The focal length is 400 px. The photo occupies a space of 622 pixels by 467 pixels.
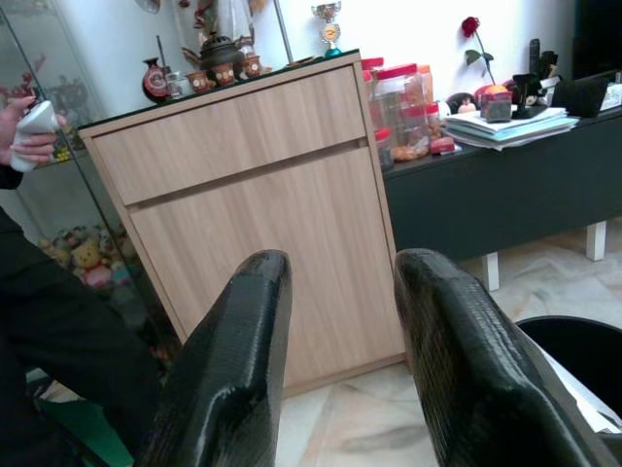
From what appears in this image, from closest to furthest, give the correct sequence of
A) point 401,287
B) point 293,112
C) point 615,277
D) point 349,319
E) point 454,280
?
1. point 454,280
2. point 401,287
3. point 293,112
4. point 349,319
5. point 615,277

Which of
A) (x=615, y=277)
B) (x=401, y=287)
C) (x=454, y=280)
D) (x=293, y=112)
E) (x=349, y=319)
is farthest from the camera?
(x=615, y=277)

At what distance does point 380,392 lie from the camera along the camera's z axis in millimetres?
1120

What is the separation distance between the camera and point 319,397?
45.53 inches

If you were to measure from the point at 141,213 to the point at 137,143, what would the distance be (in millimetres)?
153

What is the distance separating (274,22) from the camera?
4.168 ft

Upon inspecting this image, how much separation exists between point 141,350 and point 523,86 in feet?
3.815

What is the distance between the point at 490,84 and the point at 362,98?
0.859 m

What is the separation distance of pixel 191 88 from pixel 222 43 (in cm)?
12.8

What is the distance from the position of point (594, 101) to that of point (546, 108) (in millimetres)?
131

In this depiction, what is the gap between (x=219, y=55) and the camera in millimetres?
892

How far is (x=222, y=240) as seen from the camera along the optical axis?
915 mm

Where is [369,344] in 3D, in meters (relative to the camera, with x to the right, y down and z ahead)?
(0.161, 0.310, 1.087)

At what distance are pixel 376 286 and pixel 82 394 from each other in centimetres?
67.9

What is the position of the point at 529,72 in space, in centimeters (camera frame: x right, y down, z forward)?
(80.3, -59.0, 143.8)

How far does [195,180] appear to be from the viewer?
33.82 inches

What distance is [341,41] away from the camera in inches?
52.53

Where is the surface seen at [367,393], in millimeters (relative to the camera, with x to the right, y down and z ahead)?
(162, 462, 1126)

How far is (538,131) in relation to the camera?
40.83 inches

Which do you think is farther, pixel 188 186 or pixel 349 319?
pixel 349 319

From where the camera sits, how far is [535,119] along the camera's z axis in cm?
105.0

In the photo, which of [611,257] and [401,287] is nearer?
[401,287]

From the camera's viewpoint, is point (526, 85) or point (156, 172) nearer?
point (156, 172)
